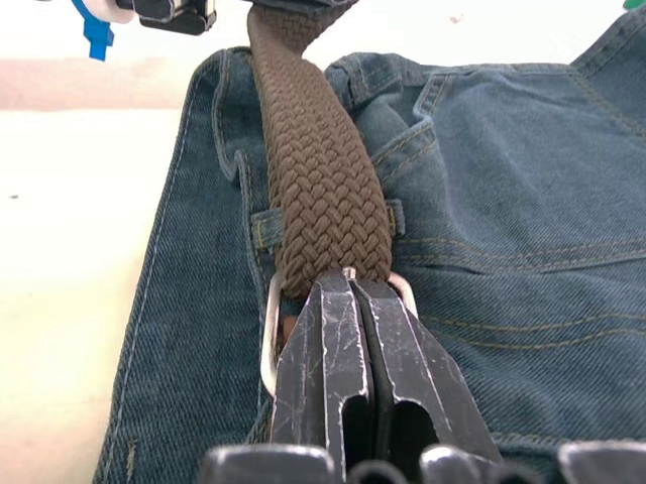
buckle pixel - (270, 333)
